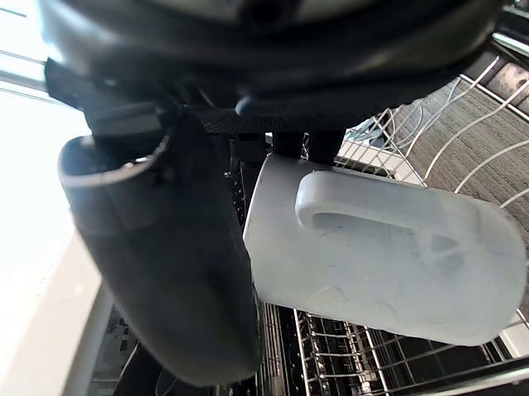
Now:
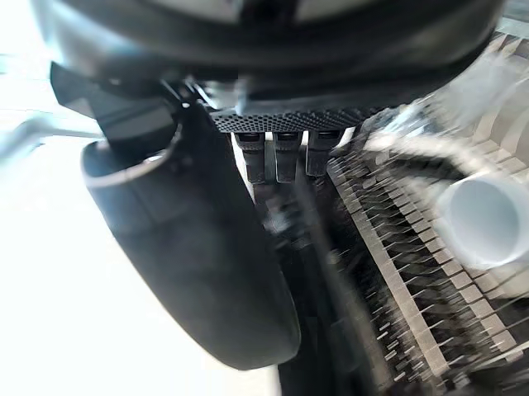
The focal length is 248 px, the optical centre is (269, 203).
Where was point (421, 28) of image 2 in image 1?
on the gripper
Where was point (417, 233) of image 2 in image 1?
hidden
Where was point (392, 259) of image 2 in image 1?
hidden
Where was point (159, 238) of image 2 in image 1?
on the gripper
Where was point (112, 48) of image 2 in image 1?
on the gripper
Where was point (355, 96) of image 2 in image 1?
on the gripper
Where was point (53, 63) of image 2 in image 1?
on the gripper
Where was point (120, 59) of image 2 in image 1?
on the gripper
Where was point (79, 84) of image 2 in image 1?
on the gripper
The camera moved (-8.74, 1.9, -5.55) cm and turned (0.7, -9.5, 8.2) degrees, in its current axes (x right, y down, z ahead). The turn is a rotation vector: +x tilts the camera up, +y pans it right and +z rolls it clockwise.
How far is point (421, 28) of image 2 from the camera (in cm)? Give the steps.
In image 1: it moves with the camera, so can't triangulate
Depth by eye ≈ 4.0 cm
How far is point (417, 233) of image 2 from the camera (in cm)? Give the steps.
In image 1: hidden, so can't triangulate
Depth by eye ≈ 42.2 cm
